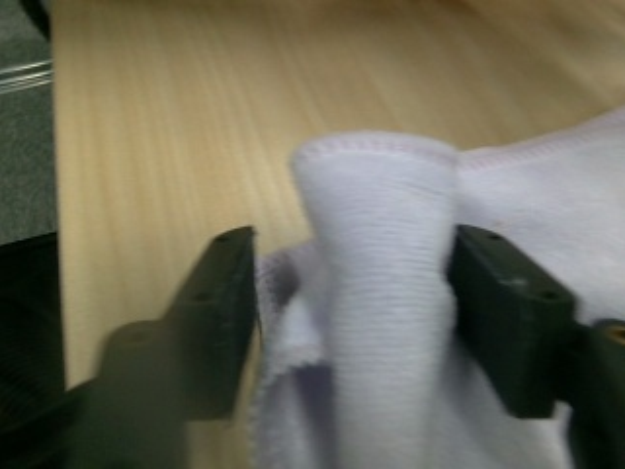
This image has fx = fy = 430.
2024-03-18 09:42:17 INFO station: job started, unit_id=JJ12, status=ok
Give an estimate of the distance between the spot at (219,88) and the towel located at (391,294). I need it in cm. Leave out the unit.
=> 10.6
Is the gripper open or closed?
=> Partly open, with fabric between its jaws.
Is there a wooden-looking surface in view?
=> Yes, there is.
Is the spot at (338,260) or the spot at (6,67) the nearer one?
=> spot at (338,260)
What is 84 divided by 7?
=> It's 12.
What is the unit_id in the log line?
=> The unit_id is JJ12.
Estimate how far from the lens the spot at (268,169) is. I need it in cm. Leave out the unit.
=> 13.5
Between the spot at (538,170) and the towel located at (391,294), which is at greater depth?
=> spot at (538,170)
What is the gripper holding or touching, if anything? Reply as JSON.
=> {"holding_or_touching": "white cloth"}
